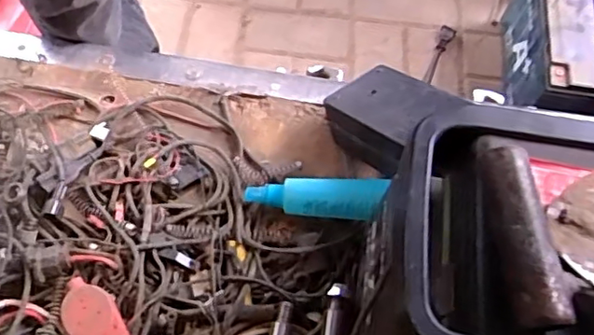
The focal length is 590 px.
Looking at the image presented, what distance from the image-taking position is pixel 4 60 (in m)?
0.65

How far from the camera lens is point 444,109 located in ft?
1.79

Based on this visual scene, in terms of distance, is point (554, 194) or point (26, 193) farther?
point (26, 193)

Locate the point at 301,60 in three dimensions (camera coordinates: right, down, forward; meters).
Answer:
(0.006, -0.187, 1.039)

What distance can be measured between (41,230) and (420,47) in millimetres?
726

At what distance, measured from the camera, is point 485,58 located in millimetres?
1045

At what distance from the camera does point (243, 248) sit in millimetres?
572

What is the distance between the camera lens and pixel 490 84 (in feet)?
3.35

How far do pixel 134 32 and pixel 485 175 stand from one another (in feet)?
1.76

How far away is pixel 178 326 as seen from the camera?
1.759 ft

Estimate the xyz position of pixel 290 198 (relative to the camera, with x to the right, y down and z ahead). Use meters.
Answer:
(-0.008, 0.030, 0.582)

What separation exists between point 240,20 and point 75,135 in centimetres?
53.6

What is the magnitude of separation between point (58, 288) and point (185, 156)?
0.18 meters

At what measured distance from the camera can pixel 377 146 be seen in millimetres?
555

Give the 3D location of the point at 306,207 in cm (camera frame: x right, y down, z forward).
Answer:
(0.8, 3.9, 57.6)

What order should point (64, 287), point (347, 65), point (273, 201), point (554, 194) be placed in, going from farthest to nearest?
1. point (347, 65)
2. point (273, 201)
3. point (64, 287)
4. point (554, 194)

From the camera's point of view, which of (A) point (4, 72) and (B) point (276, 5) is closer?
(A) point (4, 72)

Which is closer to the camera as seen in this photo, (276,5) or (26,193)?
(26,193)

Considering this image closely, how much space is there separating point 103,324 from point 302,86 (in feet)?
1.09

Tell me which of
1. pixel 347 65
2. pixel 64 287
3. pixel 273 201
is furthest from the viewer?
pixel 347 65

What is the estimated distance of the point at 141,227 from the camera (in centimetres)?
56.3

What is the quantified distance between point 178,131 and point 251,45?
466mm

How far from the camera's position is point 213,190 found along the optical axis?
599mm
